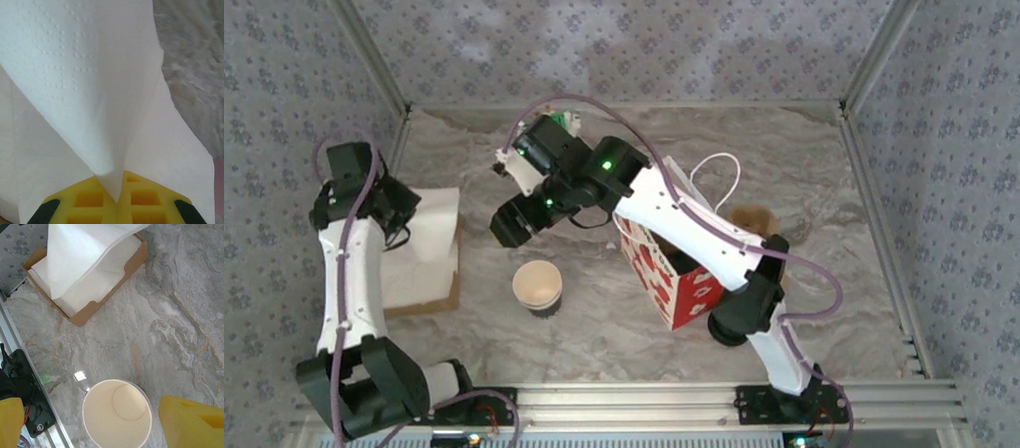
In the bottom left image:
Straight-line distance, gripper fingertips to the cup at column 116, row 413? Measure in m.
Approximately 0.257 meters.
